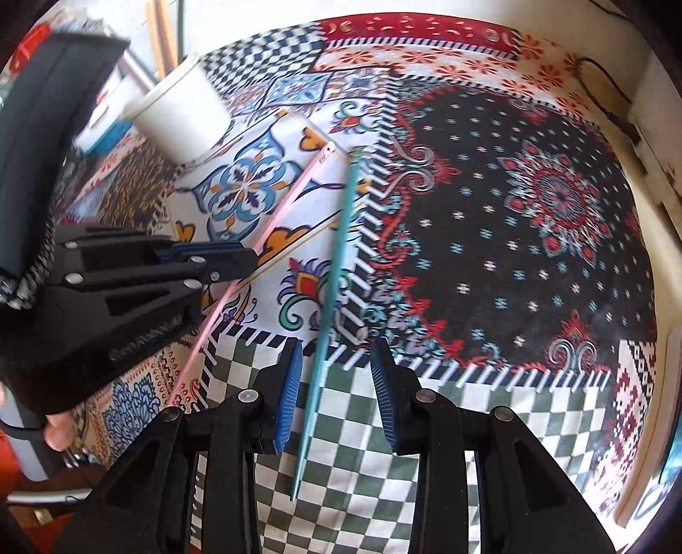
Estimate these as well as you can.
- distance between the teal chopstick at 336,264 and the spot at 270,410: 4 in.
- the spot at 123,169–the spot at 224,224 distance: 11 in.
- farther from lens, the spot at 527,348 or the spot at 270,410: The spot at 527,348.
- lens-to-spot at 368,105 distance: 7 in.
